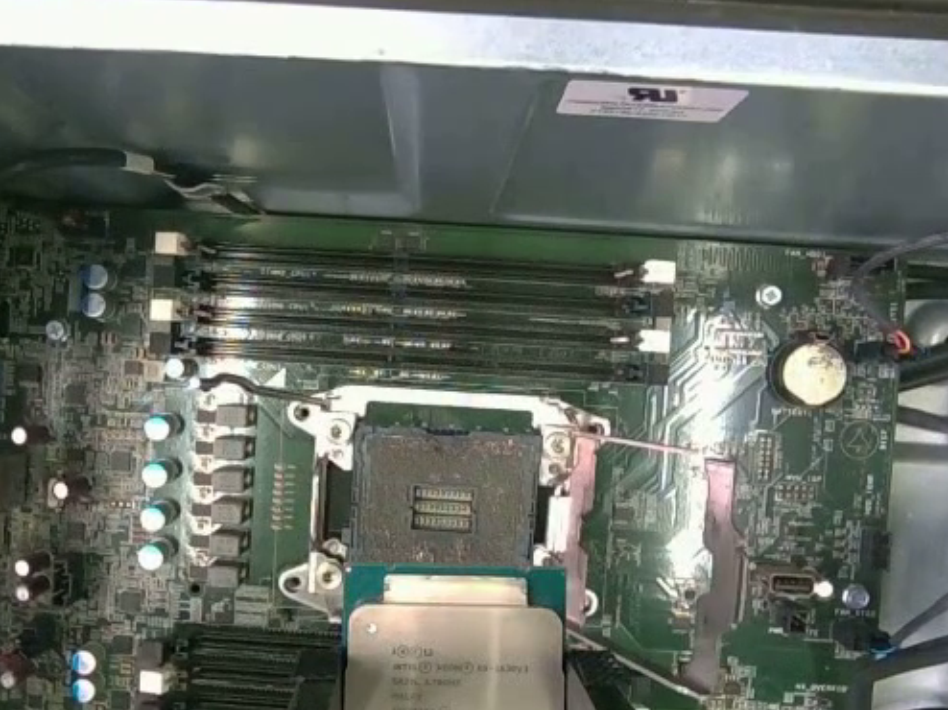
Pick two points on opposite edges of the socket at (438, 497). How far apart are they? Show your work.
Actual size ≈ 5.9 cm
Edges: (352, 493), (536, 502)
Size in pixels = √((536 - 352)² + (502 - 493)²) = 184 px
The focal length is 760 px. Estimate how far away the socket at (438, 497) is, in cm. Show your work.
Distance from the camera = focal length · actual size / size in pixels = 760 · 5.9 / 184 = 24.4 cm
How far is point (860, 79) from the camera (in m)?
0.095
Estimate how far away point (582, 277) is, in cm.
24.1
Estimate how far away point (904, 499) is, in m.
0.256
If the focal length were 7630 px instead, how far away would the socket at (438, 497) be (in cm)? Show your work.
Distance from the camera = focal length · actual size / size in pixels = 7630 · 5.9 / 184 = 244.7 cm
